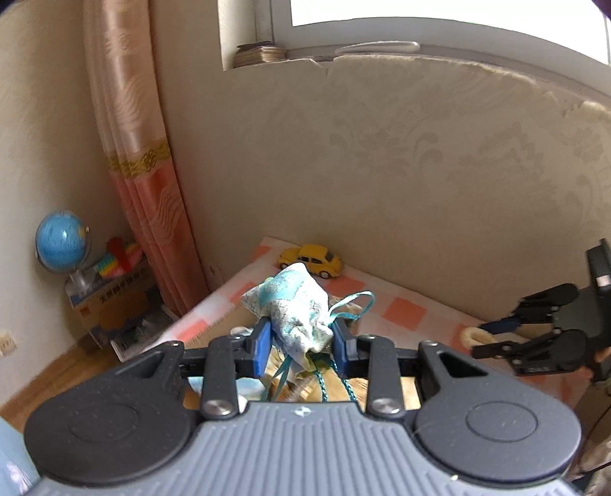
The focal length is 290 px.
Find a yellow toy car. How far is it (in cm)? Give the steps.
Position in the image: (319, 260)
Edges: (281, 252), (342, 266)
Apparent size = √((342 − 281)² + (266 − 252)²) = 63 px
True size ≈ 11.3 cm
Depth = focal length × true size / apparent size = 290 × 11.3 / 63 = 52.0 cm
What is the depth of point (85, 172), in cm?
79.4
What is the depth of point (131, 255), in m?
0.896
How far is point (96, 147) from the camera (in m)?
0.797
